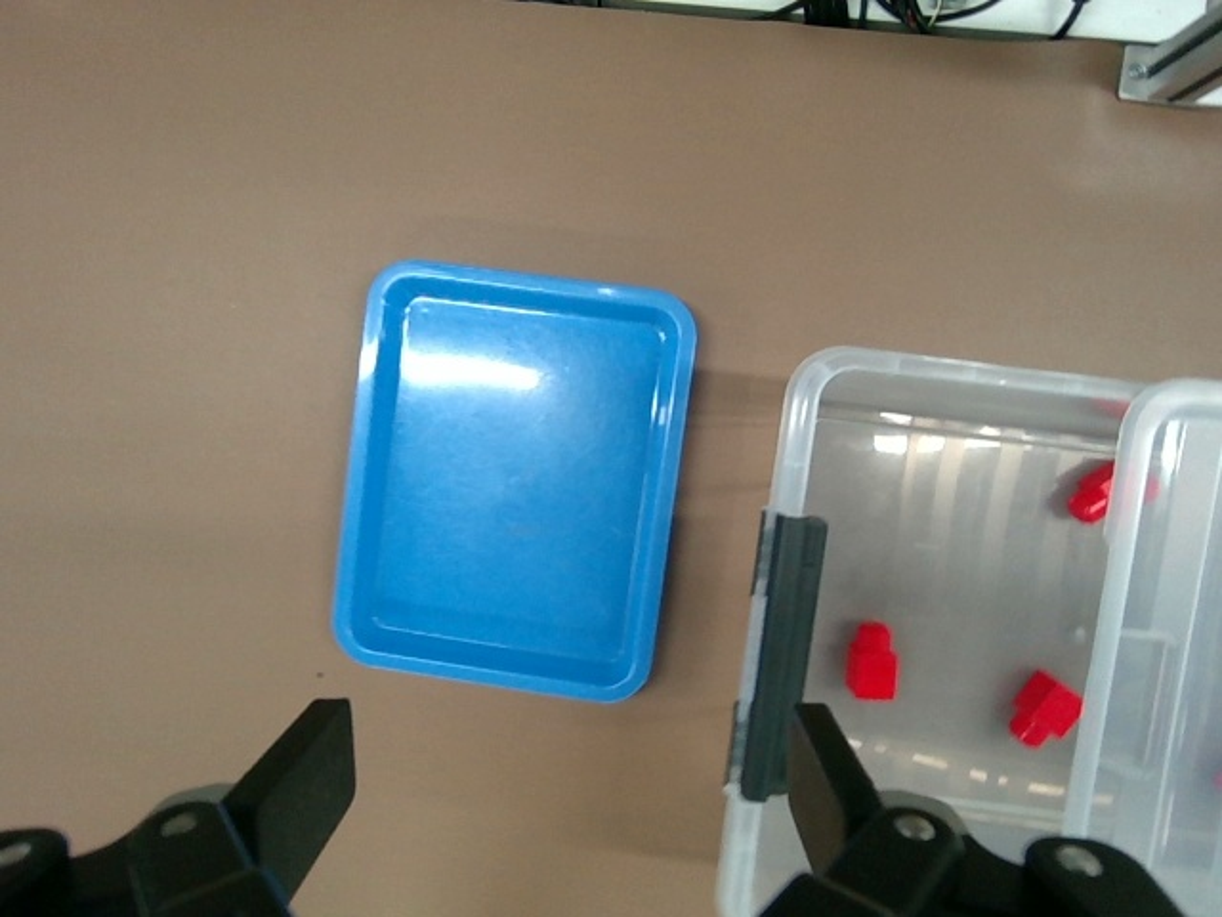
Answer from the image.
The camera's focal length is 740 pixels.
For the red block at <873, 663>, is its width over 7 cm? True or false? False.
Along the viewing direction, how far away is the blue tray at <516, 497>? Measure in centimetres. ~62.0 cm.
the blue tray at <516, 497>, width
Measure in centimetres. ~26.7 cm.
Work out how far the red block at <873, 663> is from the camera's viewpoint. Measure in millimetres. ~578 mm.
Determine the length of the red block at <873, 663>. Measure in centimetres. ~6.1 cm.
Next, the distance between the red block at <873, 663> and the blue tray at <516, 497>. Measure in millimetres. ~316 mm.
